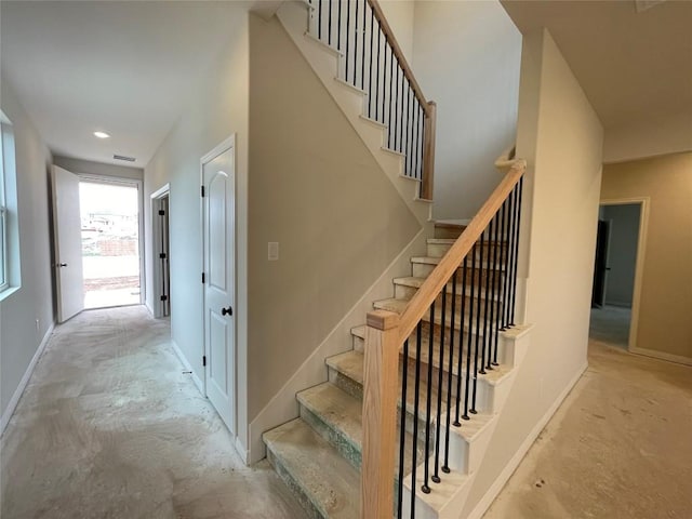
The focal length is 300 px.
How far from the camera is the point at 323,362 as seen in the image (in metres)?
2.25

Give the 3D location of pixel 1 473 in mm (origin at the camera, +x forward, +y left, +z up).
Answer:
(1735, 1983, -1229)

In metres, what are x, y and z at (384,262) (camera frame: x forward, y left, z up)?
(2.61, -0.33, -0.02)

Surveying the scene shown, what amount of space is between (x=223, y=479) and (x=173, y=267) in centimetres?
244

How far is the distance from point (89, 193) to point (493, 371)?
767 centimetres

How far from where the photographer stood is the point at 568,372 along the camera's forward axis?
269 centimetres

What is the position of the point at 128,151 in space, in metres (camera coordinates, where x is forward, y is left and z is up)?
(4.35, 3.14, 1.55)

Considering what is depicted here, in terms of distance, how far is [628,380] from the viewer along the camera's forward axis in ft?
9.97

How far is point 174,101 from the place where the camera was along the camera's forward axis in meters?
2.74

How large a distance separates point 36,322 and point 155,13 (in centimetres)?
342

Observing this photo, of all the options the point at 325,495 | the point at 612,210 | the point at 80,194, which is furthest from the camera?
the point at 612,210

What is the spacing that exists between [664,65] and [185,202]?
12.5 feet

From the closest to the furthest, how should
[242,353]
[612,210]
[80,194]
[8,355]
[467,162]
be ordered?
1. [242,353]
2. [8,355]
3. [467,162]
4. [80,194]
5. [612,210]

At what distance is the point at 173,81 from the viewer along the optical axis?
2.43 m

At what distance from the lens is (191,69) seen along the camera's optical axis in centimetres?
226

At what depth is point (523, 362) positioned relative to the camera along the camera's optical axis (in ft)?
5.92

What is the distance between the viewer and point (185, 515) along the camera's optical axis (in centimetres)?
152

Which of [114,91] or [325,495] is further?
[114,91]

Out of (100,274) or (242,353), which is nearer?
(242,353)

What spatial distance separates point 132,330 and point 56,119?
275cm

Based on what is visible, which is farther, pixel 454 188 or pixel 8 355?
pixel 454 188

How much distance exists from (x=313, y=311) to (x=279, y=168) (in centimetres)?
99

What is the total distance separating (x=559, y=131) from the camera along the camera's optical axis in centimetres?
200
